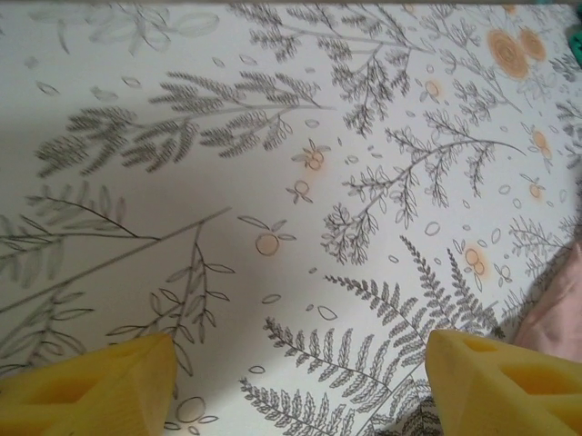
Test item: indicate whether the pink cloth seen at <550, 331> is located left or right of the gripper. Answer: right
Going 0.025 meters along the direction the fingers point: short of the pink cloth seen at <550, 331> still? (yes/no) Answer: yes
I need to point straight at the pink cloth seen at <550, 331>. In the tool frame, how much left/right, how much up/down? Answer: right 0.123 meters, down 0.052 meters
